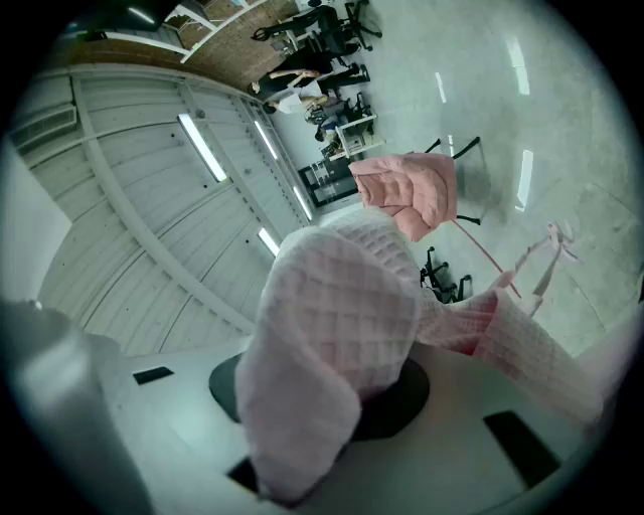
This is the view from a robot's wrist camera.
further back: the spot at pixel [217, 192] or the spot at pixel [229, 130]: the spot at pixel [229, 130]
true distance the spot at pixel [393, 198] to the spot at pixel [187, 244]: 2.40 m
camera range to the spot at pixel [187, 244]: 1.54 m
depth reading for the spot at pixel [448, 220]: 0.90 m
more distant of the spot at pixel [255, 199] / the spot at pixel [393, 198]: the spot at pixel [255, 199]
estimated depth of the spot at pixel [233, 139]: 2.75 m
